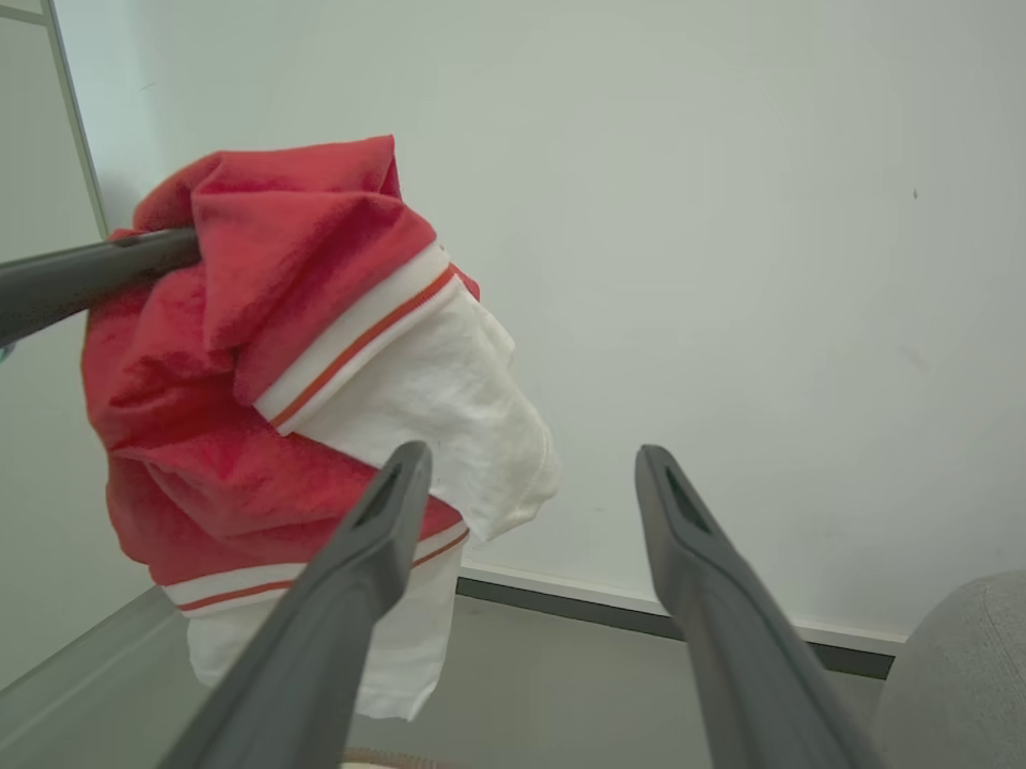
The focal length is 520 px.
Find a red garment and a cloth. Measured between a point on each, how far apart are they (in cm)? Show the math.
Red garment: at (234, 495), depth ≈ 17.4 cm
Cloth: at (310, 350), depth ≈ 16.8 cm
Offset across the image ≈ 5.5 cm
Depth offset = 17.4 - 16.8 = 0.6 cm
Straight-line distance = √(offset across the image² + depth offset²) = √(5.5² + 0.6²) = 5.5 cm
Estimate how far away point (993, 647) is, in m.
0.324
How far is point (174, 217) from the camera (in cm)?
18.2
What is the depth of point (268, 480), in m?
0.181
